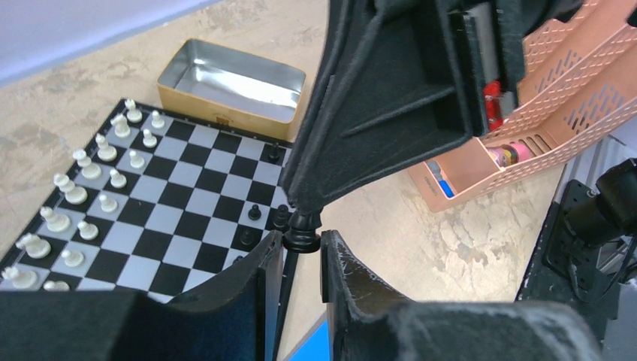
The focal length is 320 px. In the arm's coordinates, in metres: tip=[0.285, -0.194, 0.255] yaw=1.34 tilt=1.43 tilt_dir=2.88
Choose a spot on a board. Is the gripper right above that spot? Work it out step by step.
Board: pixel (167, 242)
Where the gripper would land: (306, 238)
Error right in the picture ≈ -0.123 m
Error up in the picture ≈ 0.081 m
Picture right, in the arm's axes = (cos(yaw), sin(yaw)) = (cos(1.34), sin(1.34)) = (0.229, 0.973)
Picture up, in the arm's axes = (-sin(yaw), cos(yaw)) = (-0.973, 0.229)
Move = error right * picture right + error up * picture up = -0.123 * (0.229, 0.973) + 0.081 * (-0.973, 0.229) = (-0.107, -0.101) m
New position = tip + move = (0.285, -0.194) + (-0.107, -0.101) = (0.178, -0.295) m
Distance to move = sqrt((-0.107)^2 + (-0.101)^2) = 0.147 m
Lined up (within 0.02 m)? 0.147 >= 0.02, so no
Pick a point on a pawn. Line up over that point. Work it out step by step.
Pawn: pixel (71, 256)
Where the gripper would land: (306, 238)
Error right in the picture ≈ -0.206 m
Error up in the picture ≈ 0.057 m (measured parallel to the ground, though from here the point appears below the landing spot)
Picture right, in the arm's axes = (cos(yaw), sin(yaw)) = (cos(1.34), sin(1.34)) = (0.229, 0.973)
Picture up, in the arm's axes = (-sin(yaw), cos(yaw)) = (-0.973, 0.229)
Move = error right * picture right + error up * picture up = -0.206 * (0.229, 0.973) + 0.057 * (-0.973, 0.229) = (-0.103, -0.187) m
New position = tip + move = (0.285, -0.194) + (-0.103, -0.187) = (0.182, -0.381) m
Distance to move = sqrt((-0.103)^2 + (-0.187)^2) = 0.213 m
Lined up before moving (within 0.02 m)? 0.213 >= 0.02, so no
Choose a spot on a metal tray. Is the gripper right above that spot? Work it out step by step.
Metal tray: pixel (237, 79)
Where the gripper would land: (306, 238)
Error right in the picture ≈ -0.088 m
Error up in the picture ≈ 0.369 m
Picture right, in the arm's axes = (cos(yaw), sin(yaw)) = (cos(1.34), sin(1.34)) = (0.229, 0.973)
Picture up, in the arm's axes = (-sin(yaw), cos(yaw)) = (-0.973, 0.229)
Move = error right * picture right + error up * picture up = -0.088 * (0.229, 0.973) + 0.369 * (-0.973, 0.229) = (-0.379, -0.001) m
New position = tip + move = (0.285, -0.194) + (-0.379, -0.001) = (-0.094, -0.195) m
Distance to move = sqrt((-0.379)^2 + (-0.001)^2) = 0.379 m
Lined up (within 0.02 m)? 0.379 >= 0.02, so no
